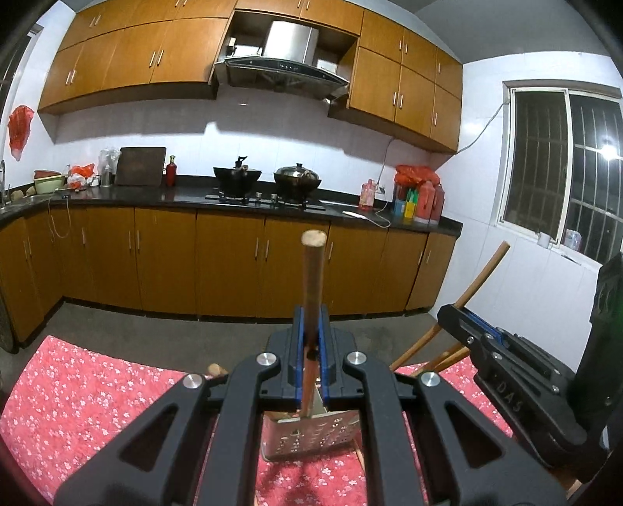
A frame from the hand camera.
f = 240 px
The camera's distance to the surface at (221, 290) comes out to 4.4 feet.
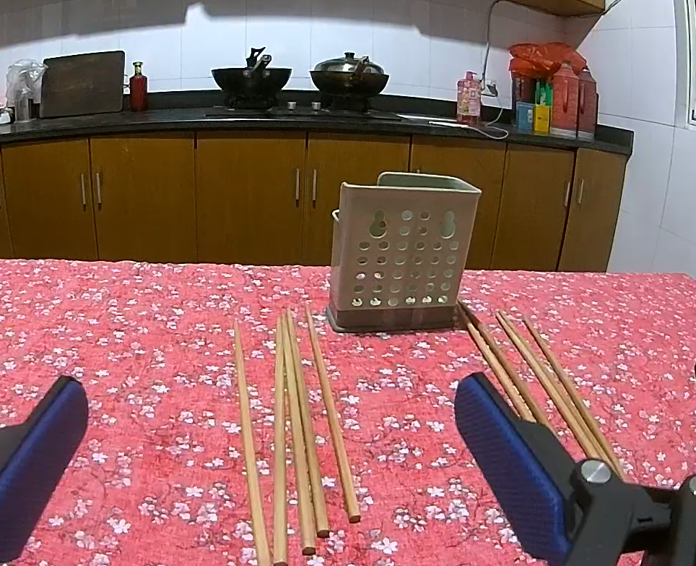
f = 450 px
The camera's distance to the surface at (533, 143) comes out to 5.3 feet.
